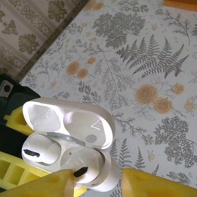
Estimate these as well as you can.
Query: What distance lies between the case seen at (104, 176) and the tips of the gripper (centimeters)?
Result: 0.6cm.
